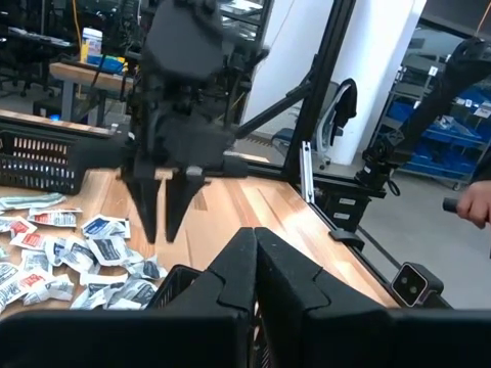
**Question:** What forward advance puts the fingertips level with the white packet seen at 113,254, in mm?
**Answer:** 231

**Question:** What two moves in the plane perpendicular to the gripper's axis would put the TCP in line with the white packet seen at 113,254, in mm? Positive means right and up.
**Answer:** -139, -145

